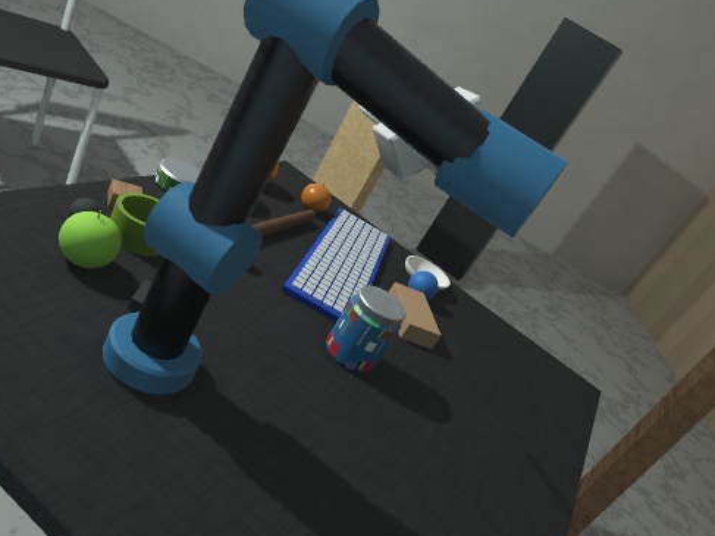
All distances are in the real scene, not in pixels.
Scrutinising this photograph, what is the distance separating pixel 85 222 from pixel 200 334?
19.7 centimetres

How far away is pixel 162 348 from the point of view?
2.179 ft

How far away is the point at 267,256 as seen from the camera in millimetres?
1061

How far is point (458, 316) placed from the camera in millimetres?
1246

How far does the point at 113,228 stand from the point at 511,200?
0.503 m

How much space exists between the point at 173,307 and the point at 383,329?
32.3cm

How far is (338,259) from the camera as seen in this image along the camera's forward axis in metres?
1.147

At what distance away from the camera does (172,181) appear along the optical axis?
3.463ft

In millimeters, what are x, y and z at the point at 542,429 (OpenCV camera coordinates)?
(307, 269, 1037)

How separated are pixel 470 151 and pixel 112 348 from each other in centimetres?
42.2

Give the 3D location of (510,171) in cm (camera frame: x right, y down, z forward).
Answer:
(13.0, -8.3, 54.0)

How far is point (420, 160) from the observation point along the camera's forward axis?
0.664 m

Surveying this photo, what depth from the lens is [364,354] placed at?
88.2 centimetres

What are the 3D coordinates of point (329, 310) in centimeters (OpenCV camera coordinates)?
(-4.5, 6.8, 98.5)

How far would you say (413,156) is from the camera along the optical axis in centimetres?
67.2

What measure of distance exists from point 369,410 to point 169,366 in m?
0.295

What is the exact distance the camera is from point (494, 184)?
54.5 centimetres
